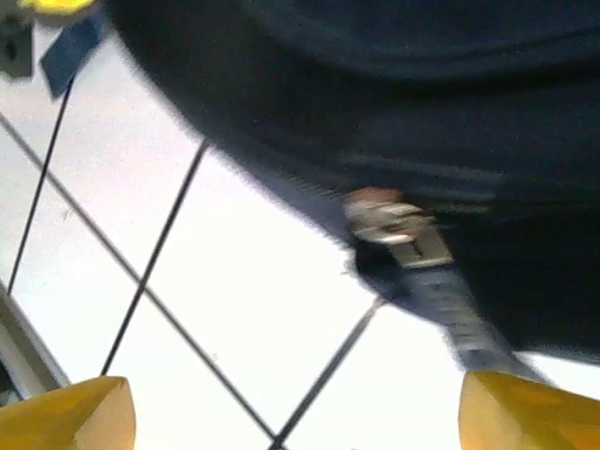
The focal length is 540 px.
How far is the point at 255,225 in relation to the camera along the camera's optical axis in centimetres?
22.0

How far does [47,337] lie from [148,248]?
0.398ft

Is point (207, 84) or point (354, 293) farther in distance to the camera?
point (354, 293)

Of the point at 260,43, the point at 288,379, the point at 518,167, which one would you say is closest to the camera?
the point at 518,167

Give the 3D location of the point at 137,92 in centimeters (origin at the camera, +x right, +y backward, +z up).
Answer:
(-7.7, -25.0, 6.3)

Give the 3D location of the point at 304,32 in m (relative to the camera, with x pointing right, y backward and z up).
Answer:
(0.001, -0.127, 0.046)

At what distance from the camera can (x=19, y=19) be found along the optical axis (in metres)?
0.165

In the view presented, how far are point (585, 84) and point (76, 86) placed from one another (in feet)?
0.823

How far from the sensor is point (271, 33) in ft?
0.435

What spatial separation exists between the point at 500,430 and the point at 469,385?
11 millimetres

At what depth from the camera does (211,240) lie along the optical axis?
23.6 centimetres

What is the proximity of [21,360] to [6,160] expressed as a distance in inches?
5.15

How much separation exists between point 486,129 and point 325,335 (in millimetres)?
122

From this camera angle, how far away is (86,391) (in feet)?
0.270

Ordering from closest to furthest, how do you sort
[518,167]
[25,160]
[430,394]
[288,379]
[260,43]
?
1. [518,167]
2. [260,43]
3. [430,394]
4. [288,379]
5. [25,160]

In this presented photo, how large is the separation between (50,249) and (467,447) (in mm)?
283

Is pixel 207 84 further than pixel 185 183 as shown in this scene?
No

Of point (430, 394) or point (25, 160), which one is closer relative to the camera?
point (430, 394)

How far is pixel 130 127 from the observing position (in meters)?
0.256

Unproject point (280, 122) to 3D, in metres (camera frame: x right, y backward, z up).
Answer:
(-0.005, -0.129, 0.025)

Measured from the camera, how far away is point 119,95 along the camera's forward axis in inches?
10.15

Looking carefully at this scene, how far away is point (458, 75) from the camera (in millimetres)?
111

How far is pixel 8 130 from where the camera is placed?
323 mm
